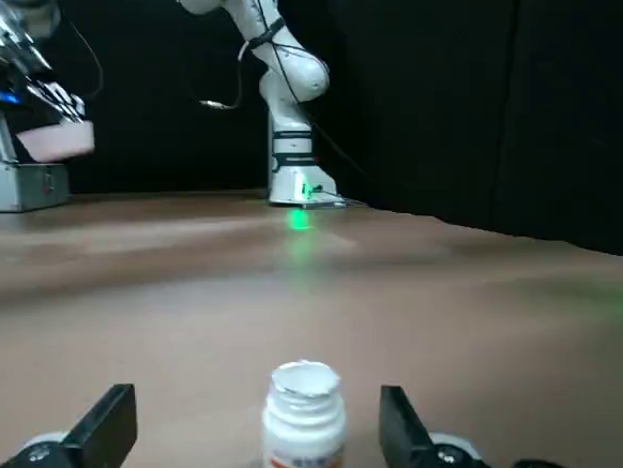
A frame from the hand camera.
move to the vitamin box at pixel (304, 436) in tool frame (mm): 17 right, 16 down, 4 back
